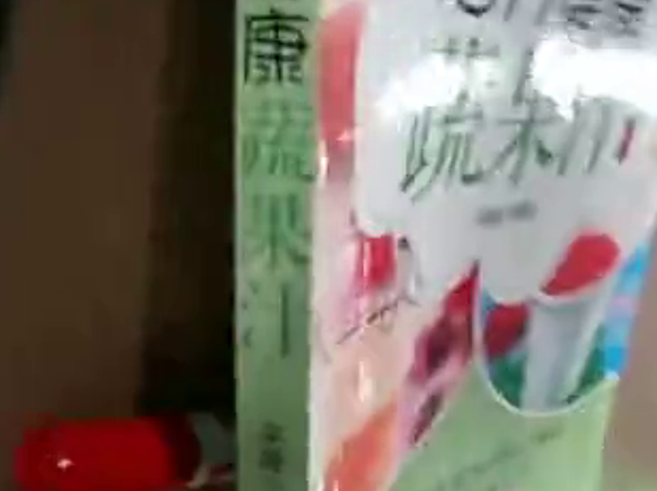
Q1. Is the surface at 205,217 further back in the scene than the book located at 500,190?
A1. nope

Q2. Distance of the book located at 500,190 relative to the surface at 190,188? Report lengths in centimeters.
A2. ~7.2cm

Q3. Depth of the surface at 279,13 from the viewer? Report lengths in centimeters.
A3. Somewhere near 11.0cm.

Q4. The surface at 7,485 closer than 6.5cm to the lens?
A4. nope

